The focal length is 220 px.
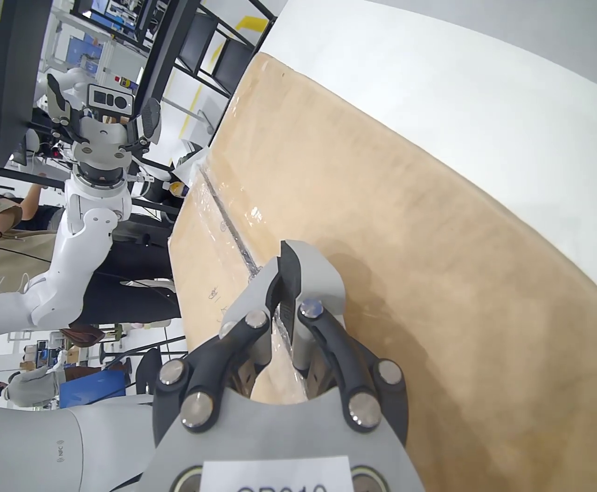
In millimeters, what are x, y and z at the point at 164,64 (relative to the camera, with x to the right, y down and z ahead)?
(-316, -491, 556)

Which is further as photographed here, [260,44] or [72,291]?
[260,44]

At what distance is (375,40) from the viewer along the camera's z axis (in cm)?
28.3

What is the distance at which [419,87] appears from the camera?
0.236 m

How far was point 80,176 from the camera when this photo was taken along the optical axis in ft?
1.132

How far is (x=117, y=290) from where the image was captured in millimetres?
895

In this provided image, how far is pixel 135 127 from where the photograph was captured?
31.5 cm

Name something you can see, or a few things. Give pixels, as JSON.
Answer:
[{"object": "clear tape", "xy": [232, 220]}]

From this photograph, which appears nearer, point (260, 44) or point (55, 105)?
point (55, 105)

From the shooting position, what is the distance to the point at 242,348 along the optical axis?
0.251ft

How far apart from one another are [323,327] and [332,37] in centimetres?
46.5

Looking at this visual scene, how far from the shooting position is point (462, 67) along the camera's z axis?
0.206 m

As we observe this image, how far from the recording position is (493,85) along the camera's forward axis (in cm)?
18.7

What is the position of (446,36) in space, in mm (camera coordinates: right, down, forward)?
(179, -238, 217)

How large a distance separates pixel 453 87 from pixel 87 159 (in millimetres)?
476

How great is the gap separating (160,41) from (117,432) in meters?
1.124

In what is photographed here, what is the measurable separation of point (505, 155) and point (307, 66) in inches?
13.78

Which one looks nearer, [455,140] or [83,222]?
[455,140]
